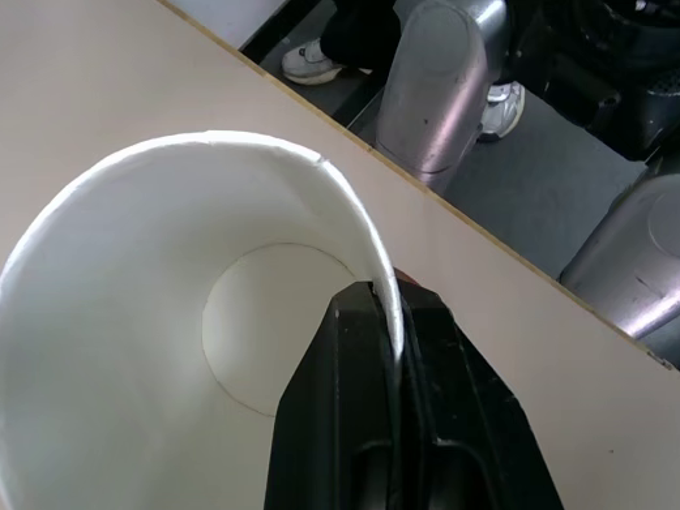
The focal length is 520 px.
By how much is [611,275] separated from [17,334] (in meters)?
0.398

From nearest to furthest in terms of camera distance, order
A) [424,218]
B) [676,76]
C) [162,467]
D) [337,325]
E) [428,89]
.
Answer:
[337,325] < [162,467] < [424,218] < [676,76] < [428,89]

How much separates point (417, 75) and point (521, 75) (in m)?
0.080

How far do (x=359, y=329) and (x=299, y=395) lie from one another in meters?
0.012

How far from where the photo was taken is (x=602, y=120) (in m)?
0.365

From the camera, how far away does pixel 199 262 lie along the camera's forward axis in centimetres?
13.3

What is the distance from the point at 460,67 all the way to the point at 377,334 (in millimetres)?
371

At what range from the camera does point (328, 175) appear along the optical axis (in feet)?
0.250

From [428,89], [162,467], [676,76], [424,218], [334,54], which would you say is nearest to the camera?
[162,467]

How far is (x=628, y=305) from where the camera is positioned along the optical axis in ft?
1.262

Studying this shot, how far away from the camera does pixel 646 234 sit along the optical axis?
36.8 centimetres

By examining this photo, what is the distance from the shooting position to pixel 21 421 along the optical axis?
8.2 centimetres

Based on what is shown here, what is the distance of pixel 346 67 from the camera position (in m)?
1.045

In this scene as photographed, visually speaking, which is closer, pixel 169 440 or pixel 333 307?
pixel 333 307

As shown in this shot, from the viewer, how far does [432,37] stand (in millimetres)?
397

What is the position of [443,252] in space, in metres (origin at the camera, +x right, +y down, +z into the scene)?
(0.051, -0.001, 0.258)

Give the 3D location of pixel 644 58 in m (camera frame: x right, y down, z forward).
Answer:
(0.188, -0.123, 0.323)

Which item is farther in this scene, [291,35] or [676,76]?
[291,35]

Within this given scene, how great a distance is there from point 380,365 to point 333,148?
22.9 centimetres

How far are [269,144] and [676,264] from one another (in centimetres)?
37.8

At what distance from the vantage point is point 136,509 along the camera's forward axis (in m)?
0.095

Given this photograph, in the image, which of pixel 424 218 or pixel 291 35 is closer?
pixel 424 218

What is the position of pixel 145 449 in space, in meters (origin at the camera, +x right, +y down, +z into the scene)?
(-0.043, 0.043, 0.110)
